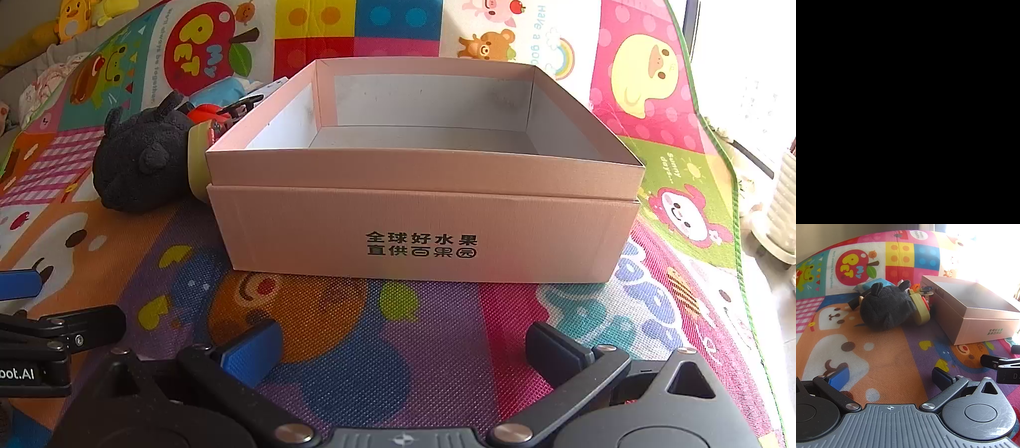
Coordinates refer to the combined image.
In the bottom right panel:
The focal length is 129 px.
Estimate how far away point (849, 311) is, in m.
0.280
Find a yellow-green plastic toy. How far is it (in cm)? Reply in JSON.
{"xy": [921, 310], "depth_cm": 20.7}
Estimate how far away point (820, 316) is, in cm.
26.9
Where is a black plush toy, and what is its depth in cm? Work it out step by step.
Position in the image: (884, 308)
Opposite edges: (859, 311), (911, 299)
Size in pixels = sqrt((911 - 859)**2 + (311 - 299)**2) = 53 px
Physical size ~ 8.1 cm
Distance = focal length * physical size / size in pixels = 129 * 8.1 / 53 = 19.7 cm
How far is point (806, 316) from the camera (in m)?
0.274
